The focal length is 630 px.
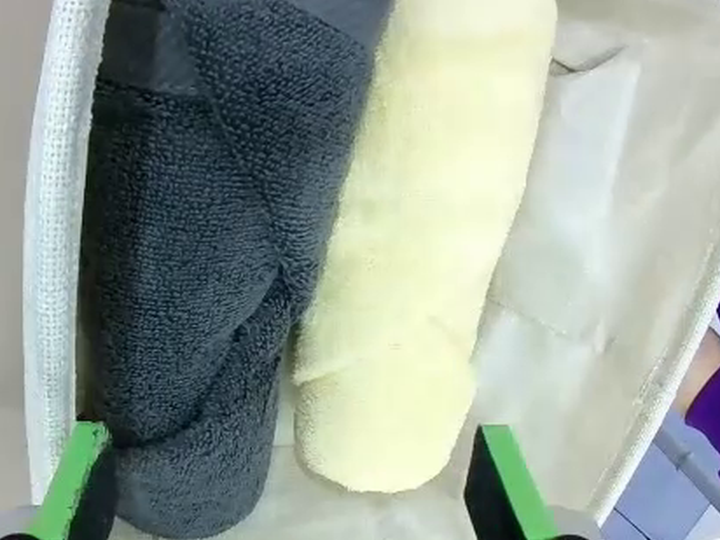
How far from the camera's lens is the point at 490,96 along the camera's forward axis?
0.195 m

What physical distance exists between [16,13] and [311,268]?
5.49 inches

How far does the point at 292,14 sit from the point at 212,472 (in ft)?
0.501

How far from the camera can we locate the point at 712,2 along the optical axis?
6.47 inches

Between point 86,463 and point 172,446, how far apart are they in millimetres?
88

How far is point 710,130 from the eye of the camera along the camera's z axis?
216mm

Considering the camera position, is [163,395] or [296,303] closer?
[163,395]

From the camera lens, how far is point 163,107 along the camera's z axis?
14.7 centimetres

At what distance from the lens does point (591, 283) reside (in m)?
0.273

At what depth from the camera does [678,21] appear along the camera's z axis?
198 millimetres

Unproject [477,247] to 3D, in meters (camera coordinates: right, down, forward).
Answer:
(0.043, -0.008, 0.226)

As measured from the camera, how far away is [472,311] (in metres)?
0.246

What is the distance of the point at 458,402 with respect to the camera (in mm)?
266

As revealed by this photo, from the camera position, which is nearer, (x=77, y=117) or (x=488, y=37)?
(x=77, y=117)

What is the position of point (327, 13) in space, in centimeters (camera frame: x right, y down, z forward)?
(-0.7, -6.6, 15.4)

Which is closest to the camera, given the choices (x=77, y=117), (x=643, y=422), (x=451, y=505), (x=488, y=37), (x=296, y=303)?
(x=77, y=117)

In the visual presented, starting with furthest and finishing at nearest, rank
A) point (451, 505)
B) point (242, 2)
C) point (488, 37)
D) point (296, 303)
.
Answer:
point (451, 505), point (296, 303), point (488, 37), point (242, 2)

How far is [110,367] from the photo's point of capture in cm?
17.9

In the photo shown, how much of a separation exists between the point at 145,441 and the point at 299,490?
0.126 metres

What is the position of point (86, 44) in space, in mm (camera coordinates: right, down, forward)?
(-49, -42, 103)

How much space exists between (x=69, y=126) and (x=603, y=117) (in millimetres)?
233

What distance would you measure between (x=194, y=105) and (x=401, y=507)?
0.780 feet
